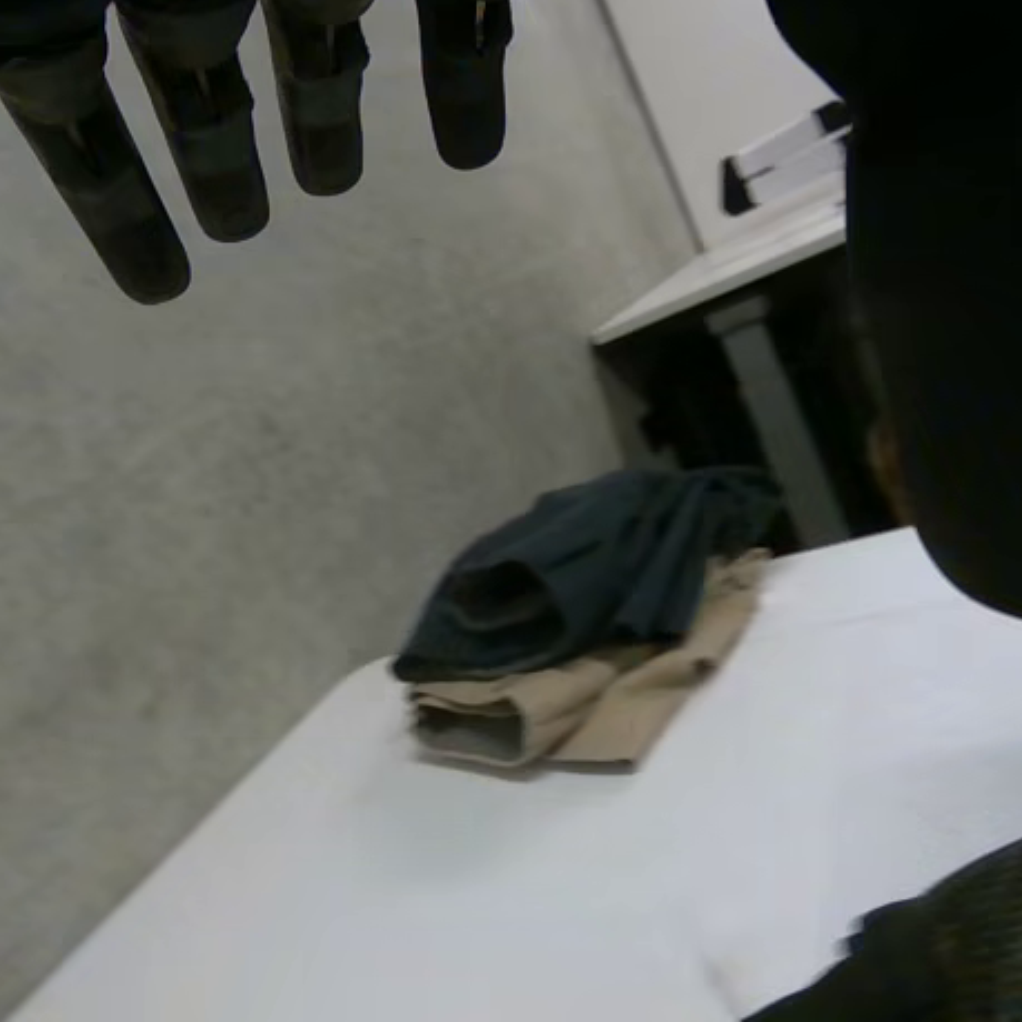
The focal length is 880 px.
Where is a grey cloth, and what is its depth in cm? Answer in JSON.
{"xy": [602, 566], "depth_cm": 56.3}
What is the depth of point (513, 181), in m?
1.66
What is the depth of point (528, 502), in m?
1.38
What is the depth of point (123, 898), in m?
0.67
